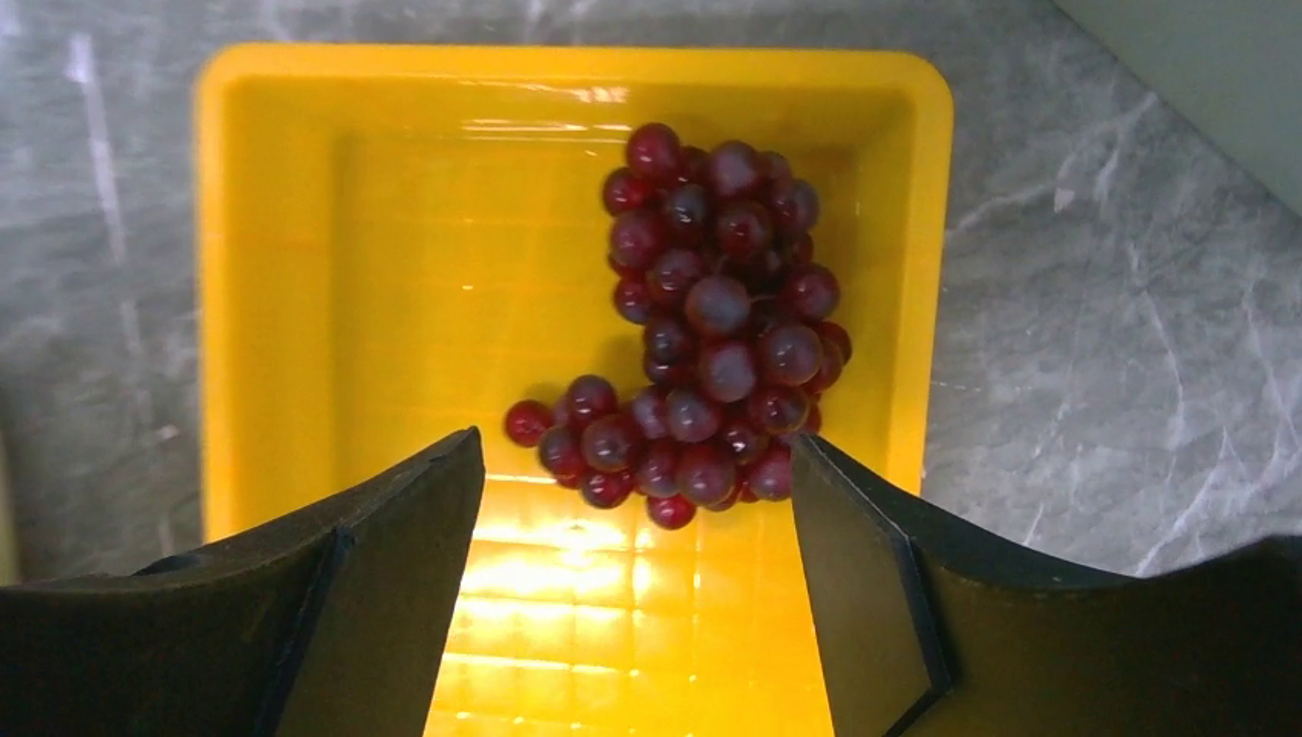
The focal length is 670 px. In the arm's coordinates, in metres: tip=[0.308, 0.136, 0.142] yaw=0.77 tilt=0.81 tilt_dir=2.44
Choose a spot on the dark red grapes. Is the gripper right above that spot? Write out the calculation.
Dark red grapes: pixel (714, 330)
Where the gripper would land: (672, 405)
Offset right in the image ≈ 0.014 m
Offset up in the image ≈ 0.025 m
Image right, in the arm's axes = (cos(yaw), sin(yaw)) = (cos(0.77), sin(0.77)) = (0.718, 0.696)
Image up, in the arm's axes = (-sin(yaw), cos(yaw)) = (-0.696, 0.718)
Move = offset right × image right + offset up × image up = 0.014 × (0.718, 0.696) + 0.025 × (-0.696, 0.718) = (-0.007, 0.028) m
New position = tip + move = (0.308, 0.136) + (-0.007, 0.028) = (0.301, 0.164) m
Distance to move = √((-0.007)² + 0.028²) = 0.029 m
Lined up (within 0.02 m)? 0.029 ≥ 0.02, so no
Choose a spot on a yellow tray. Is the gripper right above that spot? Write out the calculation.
Yellow tray: pixel (568, 62)
Where the gripper would land: (672, 405)
Offset right in the image ≈ -0.031 m
Offset up in the image ≈ 0.111 m
Image right, in the arm's axes = (cos(yaw), sin(yaw)) = (cos(0.77), sin(0.77)) = (0.718, 0.696)
Image up, in the arm's axes = (-sin(yaw), cos(yaw)) = (-0.696, 0.718)
Move = offset right × image right + offset up × image up = -0.031 × (0.718, 0.696) + 0.111 × (-0.696, 0.718) = (-0.100, 0.058) m
New position = tip + move = (0.308, 0.136) + (-0.100, 0.058) = (0.208, 0.194) m
Distance to move = √((-0.100)² + 0.058²) = 0.116 m
Lined up (within 0.02 m)? 0.116 ≥ 0.02, so no
